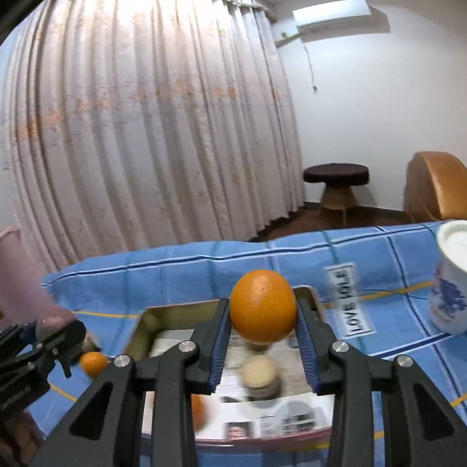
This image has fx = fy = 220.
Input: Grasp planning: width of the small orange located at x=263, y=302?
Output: To grasp the small orange located at x=263, y=302, the gripper must open about 3.3 centimeters.
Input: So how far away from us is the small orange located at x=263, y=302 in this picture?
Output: Along the camera's viewing axis, the small orange located at x=263, y=302 is 10.2 centimeters out.
